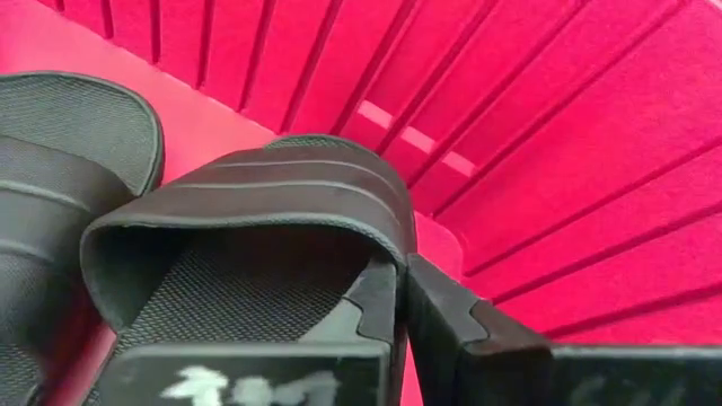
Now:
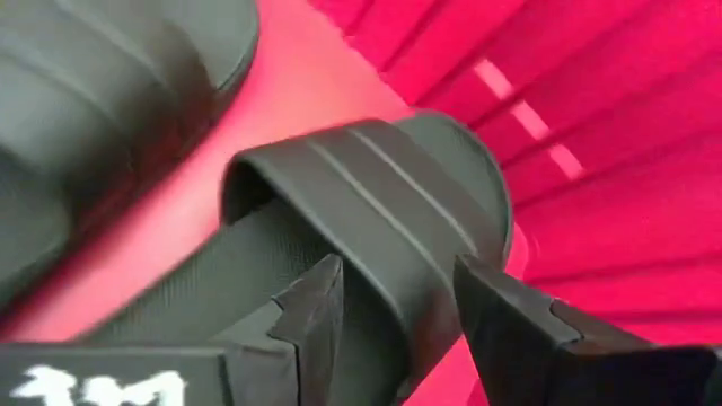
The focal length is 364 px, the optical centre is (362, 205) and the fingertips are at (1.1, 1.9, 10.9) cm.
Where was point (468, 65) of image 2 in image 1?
[352, 110]
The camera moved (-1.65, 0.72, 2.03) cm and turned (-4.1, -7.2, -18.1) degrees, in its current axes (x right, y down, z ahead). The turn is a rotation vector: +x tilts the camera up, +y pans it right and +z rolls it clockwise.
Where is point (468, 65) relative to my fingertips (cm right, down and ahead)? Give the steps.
Match in image 1: (352, 110)
Lens distortion: small
With the camera's turn undone = (352, 110) rotated by (4.1, 7.2, 18.1) degrees = (433, 90)
Parallax in x = 433 - 468 = -35 px
Pixels from centre = 433 - 362 = 71 px
Depth = (focal length * move right - pixels from centre * move ahead) / parallax = (364 * (-1.65) - 71 * 2.03) / (-35) = (-600.6 - 144.13) / (-35) = -744.73 / (-35) = 21.3 cm
Right of the camera = (x - centre x) * depth / focal length = (468 - 362) * 21.3 / 364 = 6.2 cm
Down from the camera = (y - centre y) * depth / focal length = (65 - 205) * 21.3 / 364 = -8.2 cm
Offset = (right, down, depth) - fingertips = (6.2, -8.2, 21.3) - (1.1, 1.9, 10.9) = (5.1, -10.1, 10.4) cm
Would closing now pinch that exact spot? no
